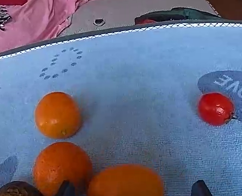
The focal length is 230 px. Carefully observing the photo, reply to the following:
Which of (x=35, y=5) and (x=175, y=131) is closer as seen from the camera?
(x=175, y=131)

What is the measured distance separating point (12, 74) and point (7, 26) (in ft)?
3.054

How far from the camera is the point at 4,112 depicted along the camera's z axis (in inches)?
8.77

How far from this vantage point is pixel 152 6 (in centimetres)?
152.3

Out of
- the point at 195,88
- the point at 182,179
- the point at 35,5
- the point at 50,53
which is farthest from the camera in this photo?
the point at 35,5

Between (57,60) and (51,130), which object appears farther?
(57,60)

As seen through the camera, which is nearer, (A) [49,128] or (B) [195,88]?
(A) [49,128]

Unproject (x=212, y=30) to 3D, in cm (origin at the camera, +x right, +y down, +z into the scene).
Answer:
(12.8, -10.0, 29.2)

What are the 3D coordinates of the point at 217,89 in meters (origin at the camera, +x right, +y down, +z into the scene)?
(0.087, -0.009, 0.192)

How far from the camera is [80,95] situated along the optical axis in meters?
0.222

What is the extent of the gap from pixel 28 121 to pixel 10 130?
0.82 inches

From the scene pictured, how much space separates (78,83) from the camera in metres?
0.238

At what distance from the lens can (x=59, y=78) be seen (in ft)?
0.835

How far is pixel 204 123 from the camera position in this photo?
16.4 centimetres

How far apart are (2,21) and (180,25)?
1.048 m

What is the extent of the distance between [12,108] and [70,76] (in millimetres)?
74

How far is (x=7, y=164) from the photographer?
16.9 centimetres

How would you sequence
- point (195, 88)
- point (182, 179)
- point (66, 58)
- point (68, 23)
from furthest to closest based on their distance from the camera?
point (68, 23)
point (66, 58)
point (195, 88)
point (182, 179)

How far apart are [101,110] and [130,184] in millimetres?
98

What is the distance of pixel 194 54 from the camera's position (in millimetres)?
246

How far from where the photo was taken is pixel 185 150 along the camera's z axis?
0.492 ft

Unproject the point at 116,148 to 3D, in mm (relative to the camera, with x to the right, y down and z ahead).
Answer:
(-3, 37, 163)

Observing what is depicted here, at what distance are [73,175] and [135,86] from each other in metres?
0.117
